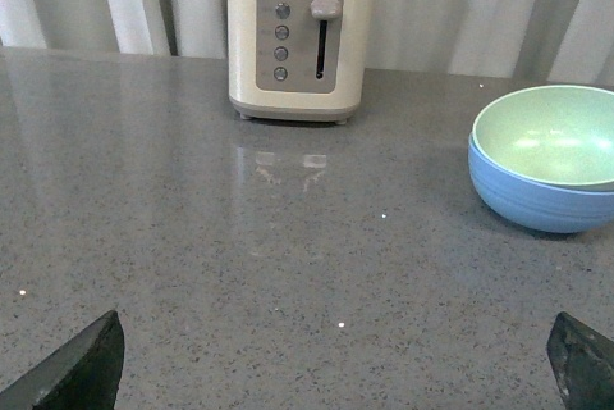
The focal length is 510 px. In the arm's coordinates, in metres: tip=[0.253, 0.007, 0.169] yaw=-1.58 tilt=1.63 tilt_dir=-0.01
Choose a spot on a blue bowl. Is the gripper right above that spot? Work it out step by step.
Blue bowl: at (535, 205)
Spot straight below the gripper: below the image
Offset right in the image ≈ 0.181 m
Offset up in the image ≈ 0.261 m
Image right, in the arm's axes = (cos(yaw), sin(yaw)) = (cos(-1.58), sin(-1.58)) = (-0.009, -1.000)
Image up, in the arm's axes = (-sin(yaw), cos(yaw)) = (1.000, -0.009)
Move = offset right × image right + offset up × image up = 0.181 × (-0.009, -1.000) + 0.261 × (1.000, -0.009) = (0.259, -0.183) m
New position = tip + move = (0.253, 0.007) + (0.259, -0.183) = (0.512, -0.176) m
Length of the move = √(0.259² + (-0.183)²) = 0.317 m
Lined up (within 0.02 m)? 0.317 ≥ 0.02, so no
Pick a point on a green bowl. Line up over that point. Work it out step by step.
Green bowl: at (574, 137)
Spot straight below the gripper: below the image
Offset right in the image ≈ 0.244 m
Offset up in the image ≈ 0.340 m
Image right, in the arm's axes = (cos(yaw), sin(yaw)) = (cos(-1.58), sin(-1.58)) = (-0.009, -1.000)
Image up, in the arm's axes = (-sin(yaw), cos(yaw)) = (1.000, -0.009)
Move = offset right × image right + offset up × image up = 0.244 × (-0.009, -1.000) + 0.340 × (1.000, -0.009) = (0.338, -0.247) m
New position = tip + move = (0.253, 0.007) + (0.338, -0.247) = (0.591, -0.240) m
Length of the move = √(0.338² + (-0.247)²) = 0.419 m
Already lined up (within 0.02 m)? 0.419 ≥ 0.02, so no
